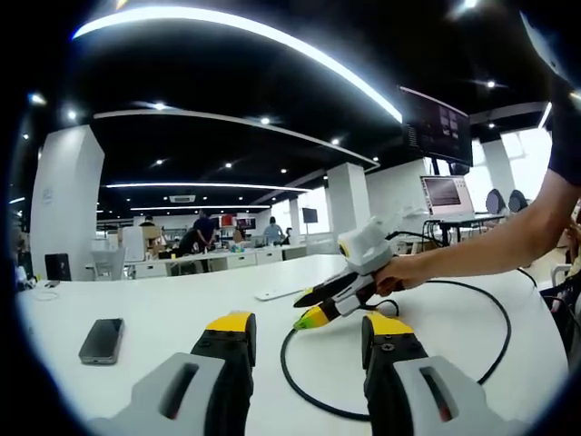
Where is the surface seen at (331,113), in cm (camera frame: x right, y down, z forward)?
(45.0, -192.0, 293.1)

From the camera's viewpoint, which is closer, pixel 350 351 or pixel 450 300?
pixel 350 351

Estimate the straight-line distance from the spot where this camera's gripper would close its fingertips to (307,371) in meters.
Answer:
0.122

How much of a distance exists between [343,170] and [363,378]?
475.9cm

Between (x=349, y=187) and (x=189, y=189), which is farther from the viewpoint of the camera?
(x=189, y=189)

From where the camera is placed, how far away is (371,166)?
5.121m

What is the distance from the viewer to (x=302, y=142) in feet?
12.789

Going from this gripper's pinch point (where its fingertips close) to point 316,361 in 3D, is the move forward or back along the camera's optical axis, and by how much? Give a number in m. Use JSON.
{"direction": "forward", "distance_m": 0.062}

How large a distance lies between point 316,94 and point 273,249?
2.380 meters

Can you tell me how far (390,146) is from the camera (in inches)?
160.70

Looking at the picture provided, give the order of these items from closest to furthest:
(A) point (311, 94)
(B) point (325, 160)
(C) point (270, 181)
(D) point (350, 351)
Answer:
(D) point (350, 351) → (A) point (311, 94) → (B) point (325, 160) → (C) point (270, 181)

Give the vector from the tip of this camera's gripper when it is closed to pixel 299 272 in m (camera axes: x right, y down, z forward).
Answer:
(-0.025, 0.149, 0.647)

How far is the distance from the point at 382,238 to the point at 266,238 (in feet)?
11.091

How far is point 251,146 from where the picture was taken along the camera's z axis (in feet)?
12.390

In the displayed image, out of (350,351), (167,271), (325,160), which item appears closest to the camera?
(350,351)

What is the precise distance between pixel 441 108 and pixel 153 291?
1.550m

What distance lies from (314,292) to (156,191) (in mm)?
6235

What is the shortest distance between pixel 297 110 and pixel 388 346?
130.15 inches

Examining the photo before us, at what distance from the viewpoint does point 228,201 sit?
584.8 centimetres

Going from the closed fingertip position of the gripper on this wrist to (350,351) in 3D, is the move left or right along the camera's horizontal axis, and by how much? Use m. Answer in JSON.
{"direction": "right", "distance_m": 0.059}

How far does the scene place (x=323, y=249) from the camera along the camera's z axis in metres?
2.617

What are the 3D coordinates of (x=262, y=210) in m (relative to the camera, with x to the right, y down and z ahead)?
(-1.336, -0.432, 5.840)

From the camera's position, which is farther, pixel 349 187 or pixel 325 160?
pixel 325 160

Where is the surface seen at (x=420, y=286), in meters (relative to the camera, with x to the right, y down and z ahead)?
(0.273, 0.148, 0.380)

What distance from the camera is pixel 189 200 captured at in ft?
17.617

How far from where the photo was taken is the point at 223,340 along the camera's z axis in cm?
7.7

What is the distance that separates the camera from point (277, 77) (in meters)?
1.990
